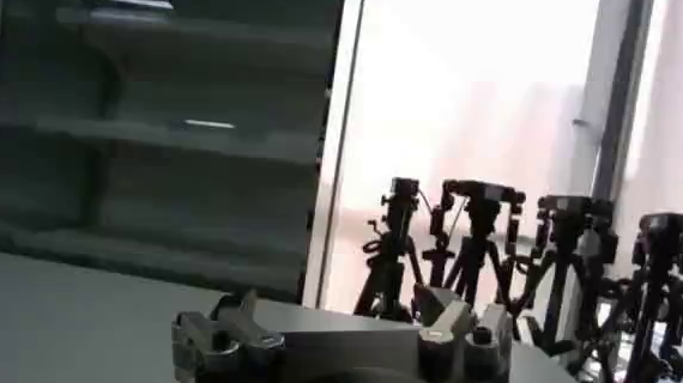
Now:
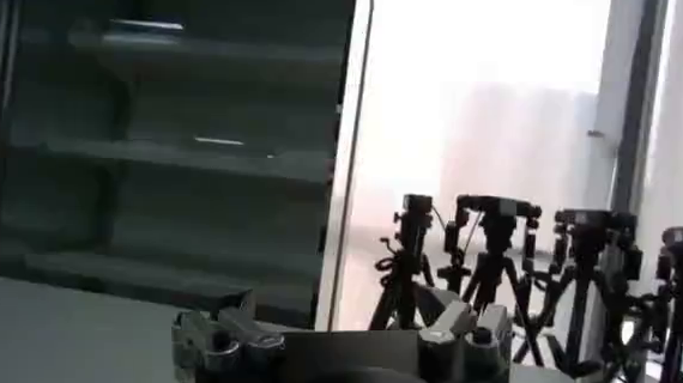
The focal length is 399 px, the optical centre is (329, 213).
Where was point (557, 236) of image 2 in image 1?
[540, 221]
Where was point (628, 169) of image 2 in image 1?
[610, 157]
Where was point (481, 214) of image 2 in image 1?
[466, 199]
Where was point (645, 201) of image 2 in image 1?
[624, 188]
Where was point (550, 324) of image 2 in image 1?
[530, 306]
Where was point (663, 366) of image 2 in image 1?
[634, 346]
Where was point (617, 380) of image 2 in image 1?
[591, 359]
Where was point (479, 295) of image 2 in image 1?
[463, 277]
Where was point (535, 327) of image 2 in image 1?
[515, 307]
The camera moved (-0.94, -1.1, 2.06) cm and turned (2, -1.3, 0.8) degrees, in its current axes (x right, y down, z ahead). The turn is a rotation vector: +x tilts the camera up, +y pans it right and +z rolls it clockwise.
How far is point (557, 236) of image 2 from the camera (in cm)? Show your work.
Same point in image 1: (540, 221)
Lens distortion: small
Corrected for the turn = (540, 221) rotated by (-2, 1.3, -0.8) degrees = (552, 232)
Parallax in x = 552 - 557 = -5 px, too small to triangulate
Estimated depth ≈ 135.1 cm
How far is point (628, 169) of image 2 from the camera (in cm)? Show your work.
Same point in image 1: (610, 157)
Lens distortion: small
Corrected for the turn = (610, 157) rotated by (-2, 1.3, -0.8) degrees = (622, 166)
Parallax in x = 622 - 628 = -6 px, too small to triangulate
Estimated depth ≈ 154.5 cm
